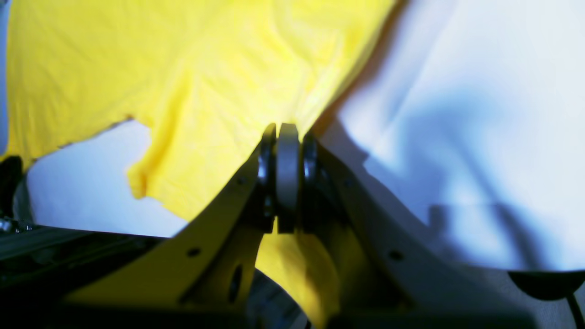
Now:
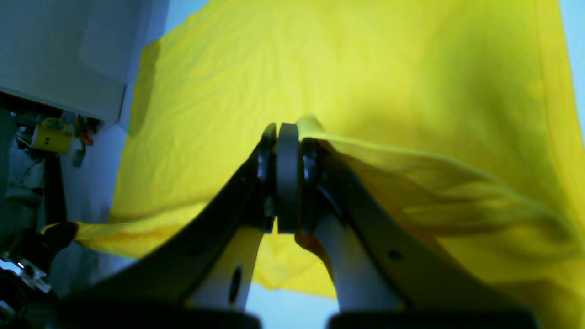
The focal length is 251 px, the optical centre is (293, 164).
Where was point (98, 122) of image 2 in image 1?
out of view
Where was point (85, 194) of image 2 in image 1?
out of view
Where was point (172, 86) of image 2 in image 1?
out of view
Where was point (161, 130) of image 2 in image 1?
out of view
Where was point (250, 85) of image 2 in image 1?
out of view
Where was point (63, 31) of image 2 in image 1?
out of view
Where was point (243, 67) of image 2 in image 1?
out of view
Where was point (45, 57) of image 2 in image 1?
out of view
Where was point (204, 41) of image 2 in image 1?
out of view
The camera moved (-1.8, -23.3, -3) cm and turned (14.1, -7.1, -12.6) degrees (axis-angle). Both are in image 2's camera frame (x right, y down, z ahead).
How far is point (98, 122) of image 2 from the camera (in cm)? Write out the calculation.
Match in image 1: out of view, so can't triangulate
Estimated depth ≈ 73.0 cm
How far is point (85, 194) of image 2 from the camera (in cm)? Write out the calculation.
Match in image 1: out of view, so can't triangulate
Estimated depth ≈ 67.9 cm
